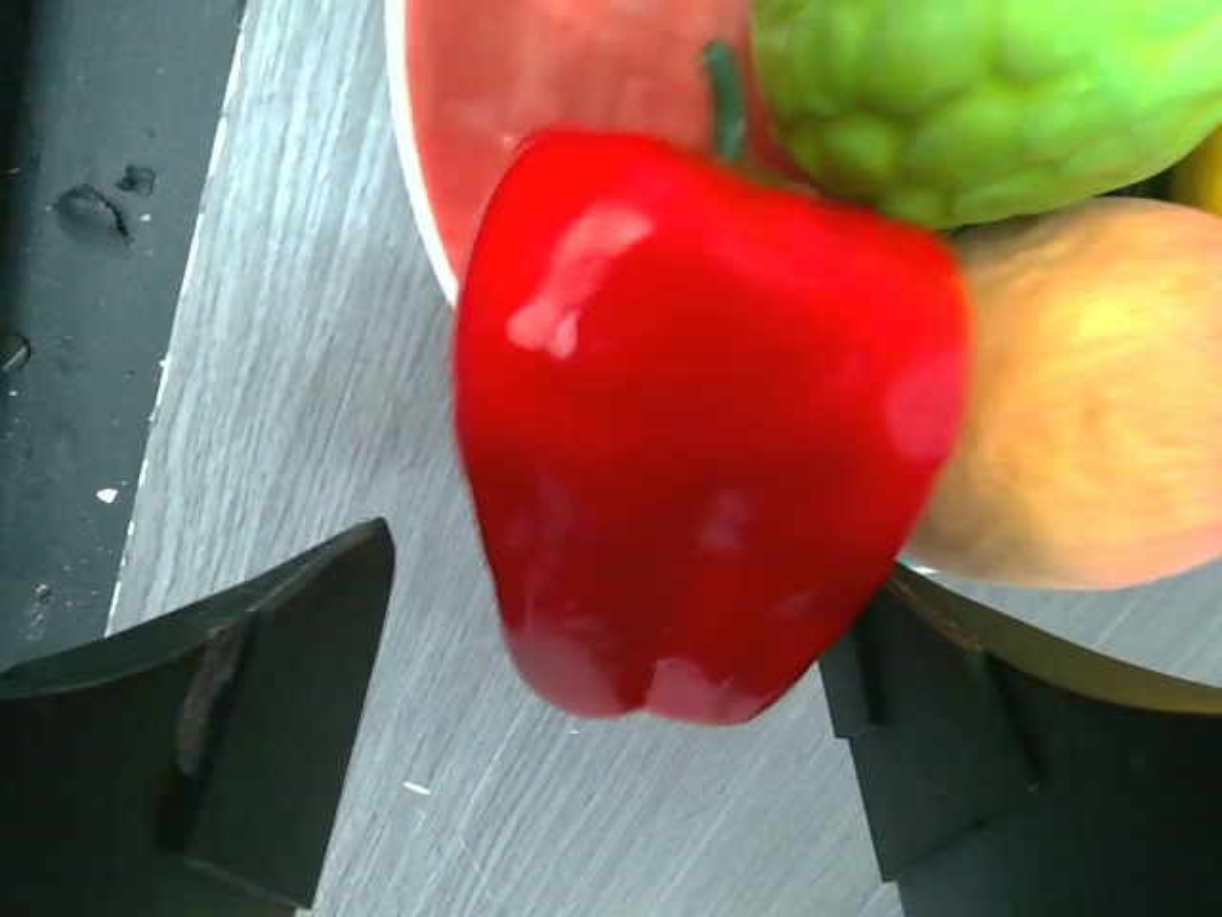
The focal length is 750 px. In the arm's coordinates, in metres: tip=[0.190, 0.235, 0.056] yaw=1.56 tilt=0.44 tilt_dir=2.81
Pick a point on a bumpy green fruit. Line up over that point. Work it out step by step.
Bumpy green fruit: pixel (944, 113)
Going straight down, the gripper lands at: (577, 453)
Gap right in the image ≈ 0.039 m
Gap up in the image ≈ 0.080 m
Image right, in the arm's axes = (cos(yaw), sin(yaw)) = (cos(1.56), sin(1.56)) = (0.011, 1.000)
Image up, in the arm's axes = (-sin(yaw), cos(yaw)) = (-1.000, 0.011)
Move = gap right × image right + gap up × image up = 0.039 × (0.011, 1.000) + 0.080 × (-1.000, 0.011) = (-0.080, 0.040) m
Target = tip + move = (0.190, 0.235) + (-0.080, 0.040) = (0.110, 0.275) m
Distance to move = √((-0.080)² + 0.040²) = 0.089 m
Already lined up (within 0.02 m)? 0.089 ≥ 0.02, so no
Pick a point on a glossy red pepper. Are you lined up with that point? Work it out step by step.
Glossy red pepper: pixel (711, 363)
Going straight down, the gripper lands at: (577, 453)
Gap right in the image ≈ 0.008 m
Gap up in the image ≈ 0.053 m
Image right, in the arm's axes = (cos(yaw), sin(yaw)) = (cos(1.56), sin(1.56)) = (0.011, 1.000)
Image up, in the arm's axes = (-sin(yaw), cos(yaw)) = (-1.000, 0.011)
Move = gap right × image right + gap up × image up = 0.008 × (0.011, 1.000) + 0.053 × (-1.000, 0.011) = (-0.053, 0.009) m
Target = tip + move = (0.190, 0.235) + (-0.053, 0.009) = (0.137, 0.244) m
Distance to move = √((-0.053)² + 0.009²) = 0.054 m
Lined up (within 0.02 m)? 0.054 ≥ 0.02, so no
